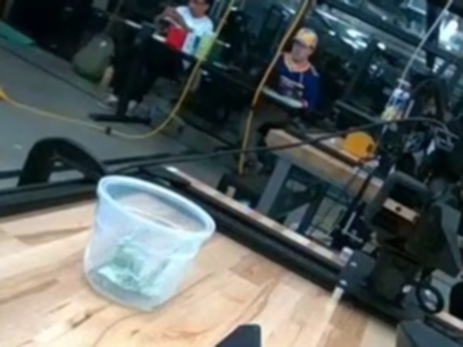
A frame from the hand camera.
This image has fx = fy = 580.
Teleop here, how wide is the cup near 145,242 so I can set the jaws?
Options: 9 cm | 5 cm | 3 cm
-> 9 cm
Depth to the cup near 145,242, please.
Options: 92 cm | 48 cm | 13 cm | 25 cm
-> 48 cm
